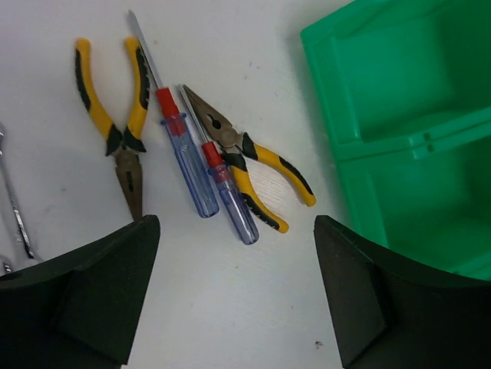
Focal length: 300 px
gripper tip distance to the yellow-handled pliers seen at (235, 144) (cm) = 14
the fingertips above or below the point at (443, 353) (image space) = above
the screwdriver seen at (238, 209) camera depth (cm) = 28
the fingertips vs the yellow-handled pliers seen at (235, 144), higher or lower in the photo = lower
